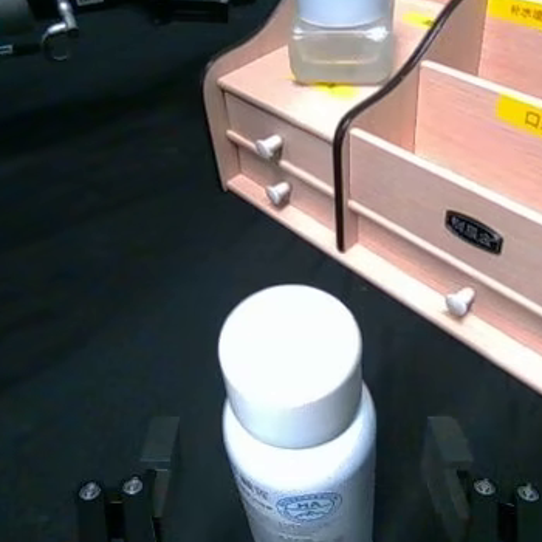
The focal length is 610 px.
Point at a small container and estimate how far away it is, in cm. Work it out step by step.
Position in the image: (343, 42)
Opposite edges: (295, 21), (392, 21)
Apparent size = 392 - 295 = 97 px
True size ~ 5.4 cm
Depth = focal length * true size / apparent size = 610 * 5.4 / 97 = 34.0 cm
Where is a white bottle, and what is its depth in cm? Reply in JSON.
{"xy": [298, 409], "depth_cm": 14.3}
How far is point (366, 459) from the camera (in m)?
0.166
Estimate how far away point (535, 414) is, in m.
0.284
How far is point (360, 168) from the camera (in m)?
0.319
